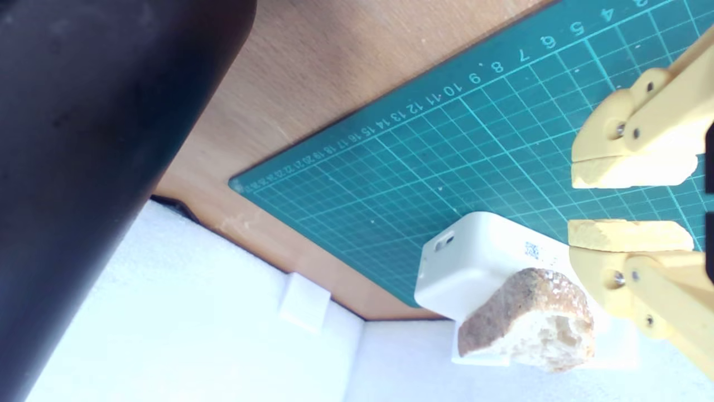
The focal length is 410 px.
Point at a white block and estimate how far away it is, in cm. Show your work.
Position in the image: (305, 299)
Opposite edges: (297, 324), (311, 281)
Span in pixels = sqrt((311 - 297)^2 + (324 - 281)^2) = 45 px
Actual span: about 6.6 cm
Depth = focal length * actual span / span in pixels = 410 * 6.6 / 45 = 60.1 cm
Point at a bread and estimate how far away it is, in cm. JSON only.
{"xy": [497, 333], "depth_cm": 32.2}
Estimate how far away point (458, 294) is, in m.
0.364
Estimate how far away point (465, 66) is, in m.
0.243
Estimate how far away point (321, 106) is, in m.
0.309
